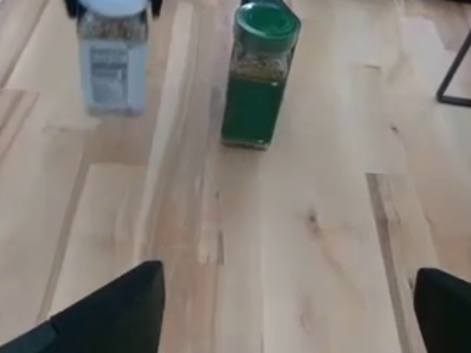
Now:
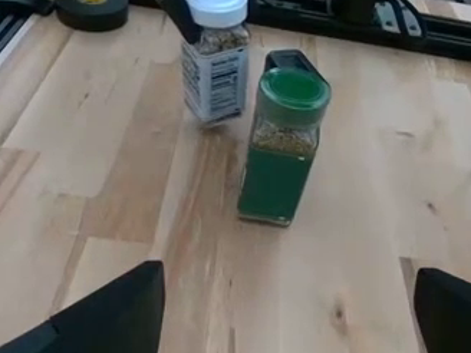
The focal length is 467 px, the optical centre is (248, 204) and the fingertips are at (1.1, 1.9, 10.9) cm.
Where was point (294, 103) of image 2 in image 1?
[266, 33]
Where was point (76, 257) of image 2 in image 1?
[82, 181]
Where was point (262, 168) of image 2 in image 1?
[240, 95]
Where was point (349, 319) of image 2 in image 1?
[321, 223]
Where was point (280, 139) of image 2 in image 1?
[255, 67]
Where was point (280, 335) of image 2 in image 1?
[262, 236]
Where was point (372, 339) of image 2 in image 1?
[340, 237]
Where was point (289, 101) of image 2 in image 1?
[262, 31]
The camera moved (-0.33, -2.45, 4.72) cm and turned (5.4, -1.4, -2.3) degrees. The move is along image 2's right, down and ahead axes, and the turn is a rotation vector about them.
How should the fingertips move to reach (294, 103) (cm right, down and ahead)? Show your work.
In image 1: (266, 33)
Lens distortion: small
Without the rotation = (266, 33) rotated by (-5.4, 1.4, 2.3) degrees = (283, 82)
Parallax in y = 82 - 103 = -21 px
Pixels from centre = 82 - 204 = -122 px
Depth = (focal length × move down - pixels from centre × move ahead) / parallax = (467 × (-2.45) - (-122) × 4.72) / (-21) = (-1144.15 - (-575.84)) / (-21) = -568.31 / (-21) = 27.1 cm
Right of the camera = (x - centre x) × depth / focal length = (294 - 248) × 27.1 / 467 = 2.7 cm
Down from the camera = (y - centre y) × depth / focal length = (103 - 204) × 27.1 / 467 = -5.9 cm
Offset = (right, down, depth) - fingertips = (2.7, -5.9, 27.1) - (1.1, 1.9, 10.9) = (1.6, -7.8, 16.2) cm
Between the fingers? no
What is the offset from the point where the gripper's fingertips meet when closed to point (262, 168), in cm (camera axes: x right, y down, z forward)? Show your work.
In image 1: (240, 95)
Lens distortion: small
Without the rotation = (240, 95) rotated by (-5.4, 1.4, 2.3) degrees = (255, 141)
Parallax in y = 141 - 168 = -27 px
Pixels from centre = 141 - 204 = -63 px
Depth = (focal length × move down - pixels from centre × move ahead) / parallax = (467 × (-2.45) - (-63) × 4.72) / (-27) = (-1144.15 - (-297.36)) / (-27) = -846.79 / (-27) = 31.4 cm
Right of the camera = (x - centre x) × depth / focal length = (262 - 248) × 31.4 / 467 = 0.9 cm
Down from the camera = (y - centre y) × depth / focal length = (168 - 204) × 31.4 / 467 = -2.4 cm
Offset = (right, down, depth) - fingertips = (0.9, -2.4, 31.4) - (1.1, 1.9, 10.9) = (-0.2, -4.3, 20.5) cm
Between the fingers? no
